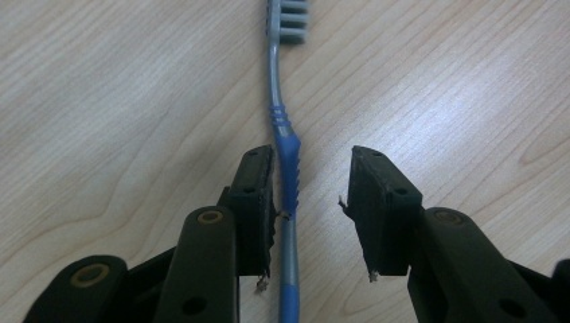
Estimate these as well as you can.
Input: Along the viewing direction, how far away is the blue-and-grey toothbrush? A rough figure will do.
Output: 131 millimetres
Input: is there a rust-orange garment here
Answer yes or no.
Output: no
